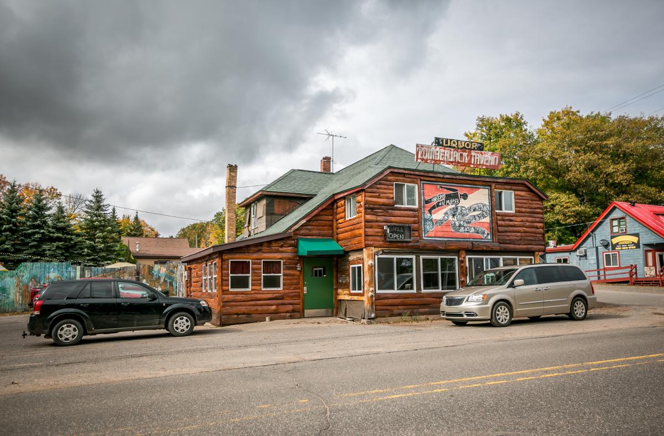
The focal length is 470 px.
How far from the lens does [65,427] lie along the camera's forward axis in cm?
531

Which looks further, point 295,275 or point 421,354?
point 295,275

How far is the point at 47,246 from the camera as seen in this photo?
3784 centimetres

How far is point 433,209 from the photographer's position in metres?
19.5

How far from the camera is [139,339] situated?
13.9 metres

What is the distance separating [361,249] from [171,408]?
42.6 ft

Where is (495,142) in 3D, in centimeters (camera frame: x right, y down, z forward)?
(1537, -710, 4441)

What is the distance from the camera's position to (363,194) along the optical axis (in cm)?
1841

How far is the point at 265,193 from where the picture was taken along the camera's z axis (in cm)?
2580

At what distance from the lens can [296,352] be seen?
10578 millimetres

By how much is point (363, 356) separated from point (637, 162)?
44.7m

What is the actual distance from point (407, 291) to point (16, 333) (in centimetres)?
1420

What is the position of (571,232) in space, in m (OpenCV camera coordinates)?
(24.32, 1.43, 47.88)

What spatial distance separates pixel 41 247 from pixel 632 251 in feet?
155

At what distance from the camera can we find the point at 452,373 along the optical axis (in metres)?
7.56

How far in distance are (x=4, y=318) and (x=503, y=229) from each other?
948 inches

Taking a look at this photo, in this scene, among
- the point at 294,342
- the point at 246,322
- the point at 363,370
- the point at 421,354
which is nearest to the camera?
the point at 363,370

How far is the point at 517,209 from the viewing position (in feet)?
69.8

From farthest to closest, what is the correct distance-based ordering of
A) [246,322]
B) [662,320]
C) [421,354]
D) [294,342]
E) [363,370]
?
[246,322]
[662,320]
[294,342]
[421,354]
[363,370]

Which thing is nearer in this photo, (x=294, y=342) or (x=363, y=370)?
(x=363, y=370)

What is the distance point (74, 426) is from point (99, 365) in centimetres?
451

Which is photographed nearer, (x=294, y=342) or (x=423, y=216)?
(x=294, y=342)

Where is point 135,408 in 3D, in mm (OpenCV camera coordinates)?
(-2509, 2424, 6023)
